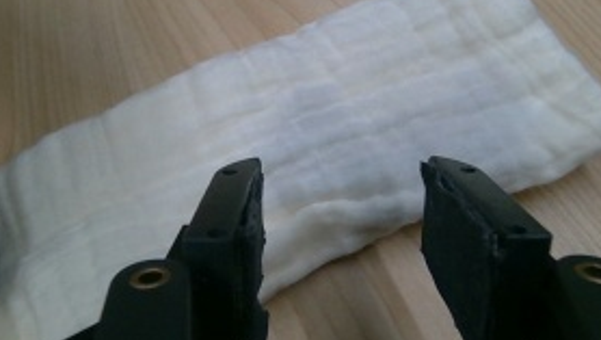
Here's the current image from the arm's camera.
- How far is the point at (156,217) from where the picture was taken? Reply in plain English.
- As far as I can tell, the point at (156,217) is 12cm from the camera.
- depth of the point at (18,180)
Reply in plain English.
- The estimated depth of the point at (18,180) from the camera is 14cm.
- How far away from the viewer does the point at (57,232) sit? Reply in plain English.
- The distance from the camera to the point at (57,232) is 13cm.
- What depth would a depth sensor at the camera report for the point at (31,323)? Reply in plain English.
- Looking through the camera, the point at (31,323) is about 11cm away.
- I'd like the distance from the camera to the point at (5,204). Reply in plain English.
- Along the camera's viewing axis, the point at (5,204) is 14cm out.
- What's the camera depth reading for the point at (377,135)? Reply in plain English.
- The distance from the camera to the point at (377,135) comes out to 13cm.
